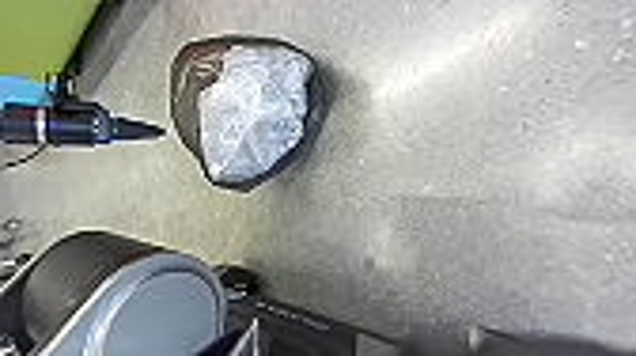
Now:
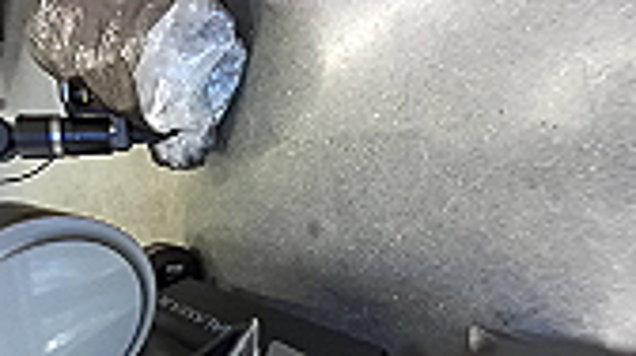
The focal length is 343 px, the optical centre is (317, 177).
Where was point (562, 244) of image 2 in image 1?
[554, 286]
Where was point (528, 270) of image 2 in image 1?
[531, 304]
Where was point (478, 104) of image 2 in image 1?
[502, 190]
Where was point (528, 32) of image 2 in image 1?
[536, 150]
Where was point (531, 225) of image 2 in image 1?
[534, 273]
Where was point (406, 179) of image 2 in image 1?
[448, 233]
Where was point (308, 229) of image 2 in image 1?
[364, 263]
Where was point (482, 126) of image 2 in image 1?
[504, 204]
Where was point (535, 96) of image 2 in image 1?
[540, 189]
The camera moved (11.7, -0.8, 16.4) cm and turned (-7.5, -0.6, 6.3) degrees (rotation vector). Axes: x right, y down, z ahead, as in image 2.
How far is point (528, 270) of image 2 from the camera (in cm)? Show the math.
Same point in image 1: (531, 304)
Lens distortion: small
Without the rotation = (531, 304) rotated by (7.5, 0.6, -6.3) degrees = (538, 232)
Parallax in y = 232 − 270 = -38 px
Pixels from centre = 232 − 177 = 55 px
Depth = (focal length × move down − pixels from centre × move ahead) ÷ parallax = (343 × (-0.8) − 55 × 16.4) ÷ (-38) = (-274.4 − 902) ÷ (-38) = -1176.4 ÷ (-38) = 31.0 cm
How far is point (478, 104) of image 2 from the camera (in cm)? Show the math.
Same point in image 1: (502, 190)
Lens distortion: small
Without the rotation = (502, 190) rotated by (7.5, 0.6, -6.3) degrees = (506, 124)
Parallax in x = 506 − 478 = 28 px
Pixels from centre = 506 − 317 = 189 px
Depth = (focal length × move right − pixels from centre × move ahead) ÷ parallax = (343 × 11.7 − 189 × 16.4) ÷ 28 = (4013.1 − 3099.6) ÷ 28 = 913.5 ÷ 28 = 32.6 cm
